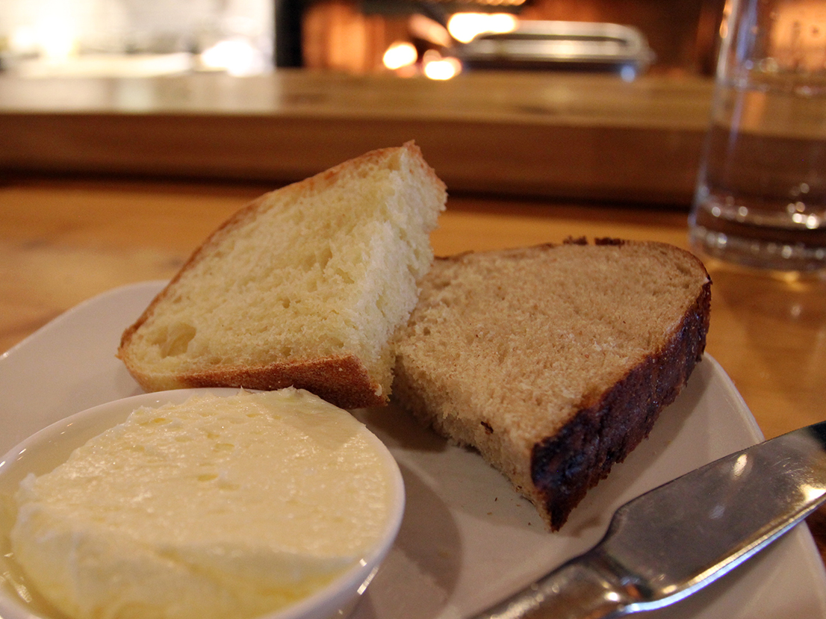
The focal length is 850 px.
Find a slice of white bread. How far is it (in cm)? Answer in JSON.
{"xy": [299, 286], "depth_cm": 18.0}
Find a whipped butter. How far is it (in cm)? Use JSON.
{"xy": [204, 514], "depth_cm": 13.2}
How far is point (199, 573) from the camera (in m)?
0.125
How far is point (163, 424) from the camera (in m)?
0.154
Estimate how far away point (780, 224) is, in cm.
26.1
